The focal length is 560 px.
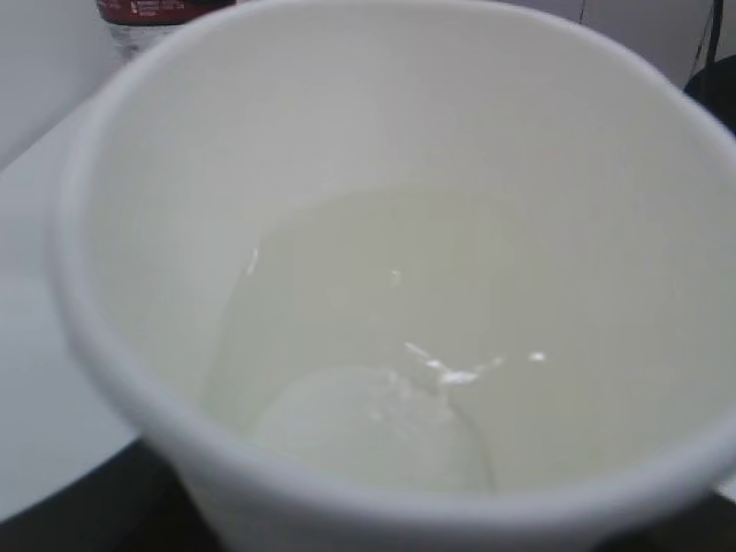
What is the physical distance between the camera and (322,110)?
0.110 metres

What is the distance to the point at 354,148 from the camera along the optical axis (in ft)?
0.382

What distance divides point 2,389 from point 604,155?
1.210ft

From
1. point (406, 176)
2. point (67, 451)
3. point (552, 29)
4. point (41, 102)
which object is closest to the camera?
point (552, 29)

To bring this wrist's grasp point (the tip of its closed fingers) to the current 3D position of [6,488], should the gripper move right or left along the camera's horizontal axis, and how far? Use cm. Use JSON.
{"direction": "left", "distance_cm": 18.7}

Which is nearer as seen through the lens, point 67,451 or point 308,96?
point 308,96

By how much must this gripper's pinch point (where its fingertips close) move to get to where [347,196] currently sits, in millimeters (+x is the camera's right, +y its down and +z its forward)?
(-7, -45, 3)

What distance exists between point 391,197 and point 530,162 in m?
0.031

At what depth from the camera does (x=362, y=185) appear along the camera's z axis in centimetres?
12.2

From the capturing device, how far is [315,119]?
0.361ft

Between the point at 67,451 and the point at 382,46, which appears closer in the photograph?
the point at 382,46

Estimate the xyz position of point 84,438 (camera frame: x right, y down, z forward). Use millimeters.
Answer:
(-155, 99, 312)

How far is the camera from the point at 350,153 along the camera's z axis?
0.384ft

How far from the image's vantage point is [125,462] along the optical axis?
3.21 inches

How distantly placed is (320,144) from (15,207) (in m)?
0.476

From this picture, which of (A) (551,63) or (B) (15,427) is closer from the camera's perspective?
(A) (551,63)

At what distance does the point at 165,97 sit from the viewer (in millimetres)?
84

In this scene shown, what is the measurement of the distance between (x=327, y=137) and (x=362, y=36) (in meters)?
0.020

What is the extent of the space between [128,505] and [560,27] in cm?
9.3

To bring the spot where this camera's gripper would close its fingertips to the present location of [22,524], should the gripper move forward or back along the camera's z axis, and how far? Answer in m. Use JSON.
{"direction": "back", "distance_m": 0.055}

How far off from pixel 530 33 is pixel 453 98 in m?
0.018

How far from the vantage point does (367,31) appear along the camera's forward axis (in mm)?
103

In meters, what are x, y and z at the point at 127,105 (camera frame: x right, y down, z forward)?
(-0.032, -0.020, 0.076)

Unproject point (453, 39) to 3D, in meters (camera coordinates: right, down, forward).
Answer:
(0.015, -0.039, 0.102)

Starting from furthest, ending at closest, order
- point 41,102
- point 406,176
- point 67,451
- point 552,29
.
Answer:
1. point 41,102
2. point 67,451
3. point 406,176
4. point 552,29

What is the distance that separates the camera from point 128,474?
0.078 meters

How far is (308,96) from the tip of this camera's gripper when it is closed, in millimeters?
65
